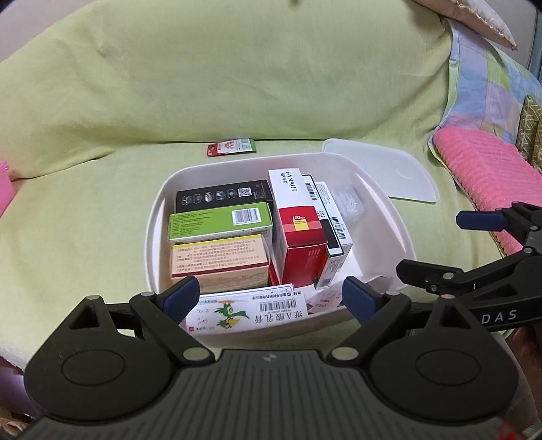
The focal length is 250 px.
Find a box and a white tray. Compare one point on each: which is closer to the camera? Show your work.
Box: pixel (300, 240), depth ≈ 26.7 cm
White tray: pixel (382, 242), depth ≈ 30.6 cm
Depths: 26.7 < 30.6
Closer to the camera: box
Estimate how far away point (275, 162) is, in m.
0.349
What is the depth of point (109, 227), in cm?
42.4
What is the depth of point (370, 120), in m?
0.610
